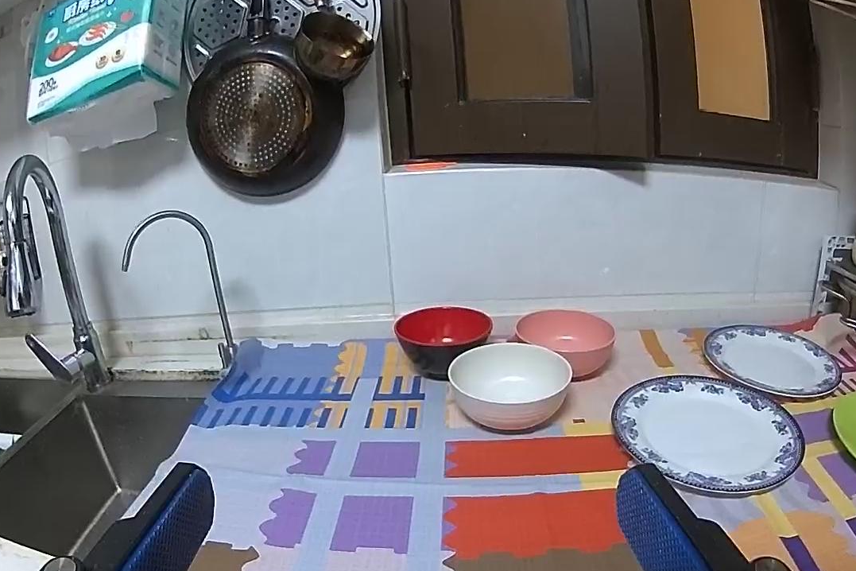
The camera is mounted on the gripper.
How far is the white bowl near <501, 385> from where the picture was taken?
Approx. 0.543 m
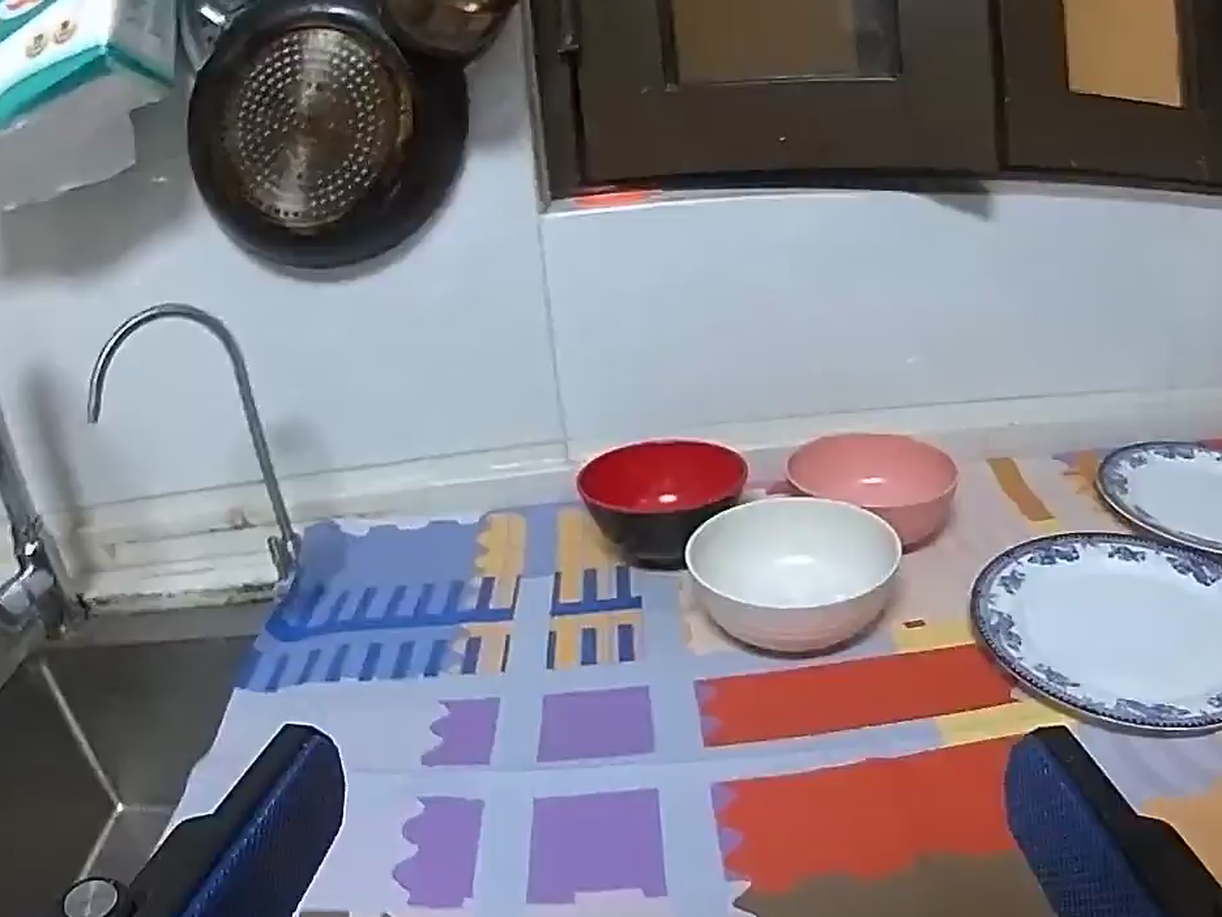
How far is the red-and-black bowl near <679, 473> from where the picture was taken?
Approx. 0.610 m
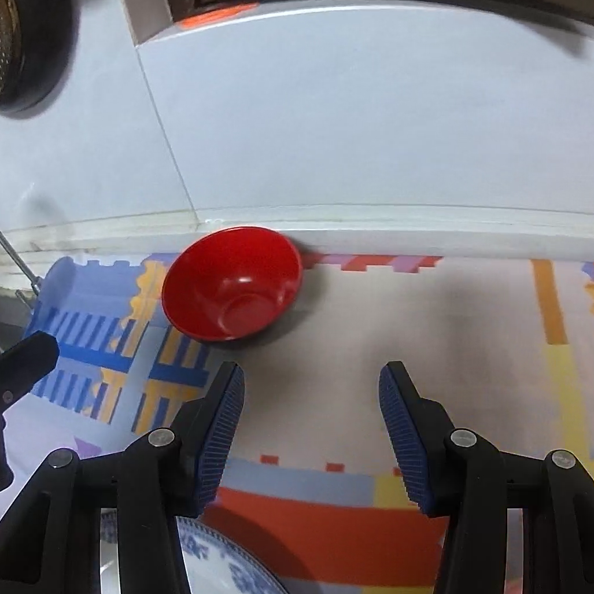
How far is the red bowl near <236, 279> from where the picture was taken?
Approx. 0.332 m
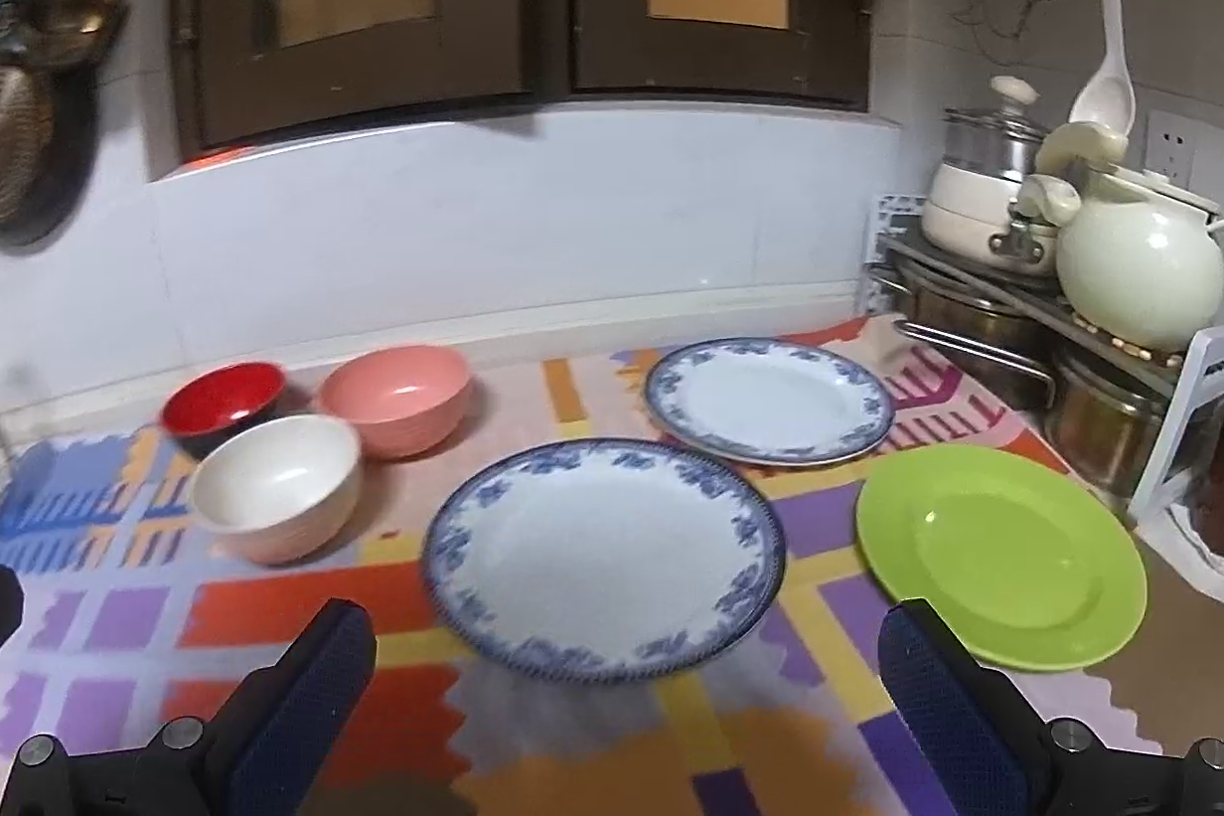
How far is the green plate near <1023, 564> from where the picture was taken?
Approx. 0.338 m
